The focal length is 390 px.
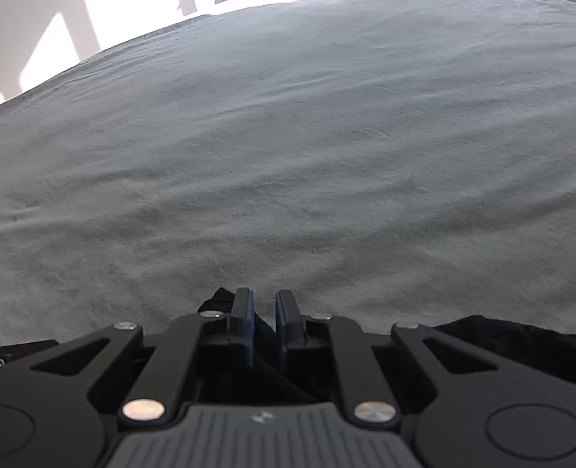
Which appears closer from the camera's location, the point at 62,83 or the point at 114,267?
the point at 114,267

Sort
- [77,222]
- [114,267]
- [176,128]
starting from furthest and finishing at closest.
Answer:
[176,128], [77,222], [114,267]

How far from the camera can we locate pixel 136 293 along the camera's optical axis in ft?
0.801

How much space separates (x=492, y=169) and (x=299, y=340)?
25.5 centimetres

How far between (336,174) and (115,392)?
259 millimetres

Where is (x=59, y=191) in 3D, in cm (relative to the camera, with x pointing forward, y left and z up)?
(35.9, 23.6, 4.0)

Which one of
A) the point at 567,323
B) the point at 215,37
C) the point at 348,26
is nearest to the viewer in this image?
the point at 567,323

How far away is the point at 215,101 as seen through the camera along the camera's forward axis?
0.457 m

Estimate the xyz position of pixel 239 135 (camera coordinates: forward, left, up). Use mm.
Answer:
(376, 47, 97)

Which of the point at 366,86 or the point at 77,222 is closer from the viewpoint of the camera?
the point at 77,222

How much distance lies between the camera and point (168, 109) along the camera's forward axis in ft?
1.517

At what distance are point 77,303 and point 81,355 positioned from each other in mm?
195

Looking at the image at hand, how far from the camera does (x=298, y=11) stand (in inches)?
30.13

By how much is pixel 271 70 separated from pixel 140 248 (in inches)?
13.48

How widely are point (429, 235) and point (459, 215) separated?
0.029m

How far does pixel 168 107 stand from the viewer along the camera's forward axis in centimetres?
47.1

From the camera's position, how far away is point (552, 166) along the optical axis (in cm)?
26.9

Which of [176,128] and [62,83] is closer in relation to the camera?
[176,128]

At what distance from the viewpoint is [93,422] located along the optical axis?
0.052 meters

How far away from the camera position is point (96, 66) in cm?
72.4

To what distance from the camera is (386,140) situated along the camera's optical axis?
12.97 inches

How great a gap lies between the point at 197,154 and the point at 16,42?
124.1 cm

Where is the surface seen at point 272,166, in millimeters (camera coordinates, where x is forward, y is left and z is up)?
(325, 12, 56)
